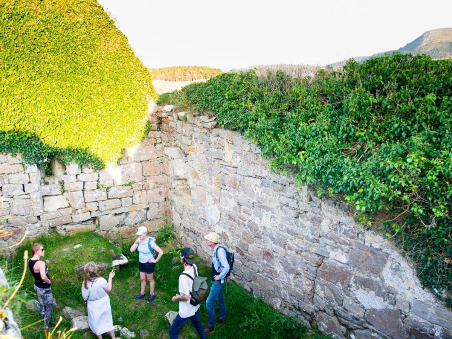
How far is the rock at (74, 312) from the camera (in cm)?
666.4
